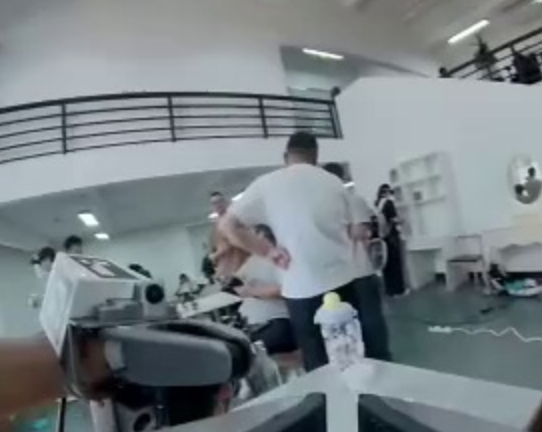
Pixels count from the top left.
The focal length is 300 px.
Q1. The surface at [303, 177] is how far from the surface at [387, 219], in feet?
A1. It comes to 9.5 ft.

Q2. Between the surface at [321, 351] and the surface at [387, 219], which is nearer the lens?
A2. Closer: the surface at [321, 351]

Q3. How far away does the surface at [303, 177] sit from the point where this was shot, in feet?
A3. Somewhere near 4.6 ft.

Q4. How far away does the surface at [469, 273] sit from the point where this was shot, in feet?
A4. The depth is 11.1 ft.

